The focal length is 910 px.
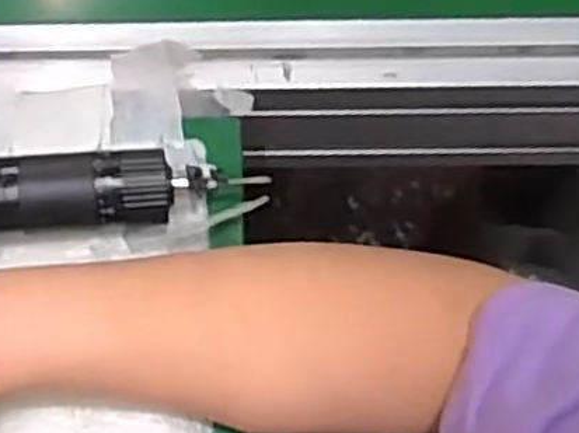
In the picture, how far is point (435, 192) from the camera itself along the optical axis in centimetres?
109.8

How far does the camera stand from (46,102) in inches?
16.25

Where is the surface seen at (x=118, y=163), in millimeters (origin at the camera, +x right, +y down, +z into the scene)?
(-71, -22, 375)

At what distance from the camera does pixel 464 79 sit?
468 millimetres

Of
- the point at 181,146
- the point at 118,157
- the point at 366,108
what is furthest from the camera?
the point at 366,108

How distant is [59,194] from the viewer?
14.38 inches

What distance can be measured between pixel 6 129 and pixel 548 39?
279 mm

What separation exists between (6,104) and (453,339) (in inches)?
8.84

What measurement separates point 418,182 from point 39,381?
80.5cm

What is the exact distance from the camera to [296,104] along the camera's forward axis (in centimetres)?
45.6

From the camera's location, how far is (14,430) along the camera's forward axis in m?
0.35

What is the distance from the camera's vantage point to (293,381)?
13.32 inches

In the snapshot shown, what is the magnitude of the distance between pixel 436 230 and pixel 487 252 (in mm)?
62

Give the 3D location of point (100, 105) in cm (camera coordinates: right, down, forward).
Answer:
(-8.7, -5.1, 41.3)

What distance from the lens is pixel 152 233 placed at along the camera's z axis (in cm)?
40.0

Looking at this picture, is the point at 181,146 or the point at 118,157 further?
the point at 181,146

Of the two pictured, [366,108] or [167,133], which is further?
[366,108]

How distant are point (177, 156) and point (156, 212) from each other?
0.04 m

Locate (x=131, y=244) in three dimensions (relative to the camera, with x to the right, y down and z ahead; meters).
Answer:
(-0.070, 0.012, 0.396)

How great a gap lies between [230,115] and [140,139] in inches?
1.80

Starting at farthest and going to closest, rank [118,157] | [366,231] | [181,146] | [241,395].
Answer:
[366,231], [181,146], [118,157], [241,395]

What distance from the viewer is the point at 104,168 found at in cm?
37.2

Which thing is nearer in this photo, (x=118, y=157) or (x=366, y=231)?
(x=118, y=157)
